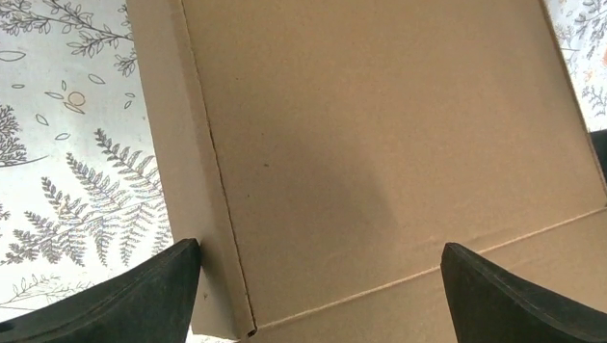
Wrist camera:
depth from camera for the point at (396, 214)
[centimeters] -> It's about 16cm away.
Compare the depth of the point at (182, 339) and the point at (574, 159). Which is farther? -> That's the point at (574, 159).
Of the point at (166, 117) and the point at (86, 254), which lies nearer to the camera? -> The point at (166, 117) is closest.
